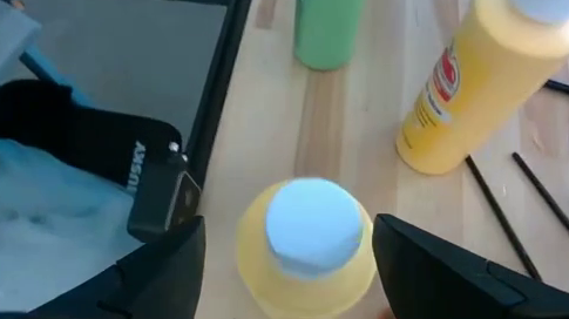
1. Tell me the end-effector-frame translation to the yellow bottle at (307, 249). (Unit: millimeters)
Right by 2 mm, down by 1 mm, back by 6 mm
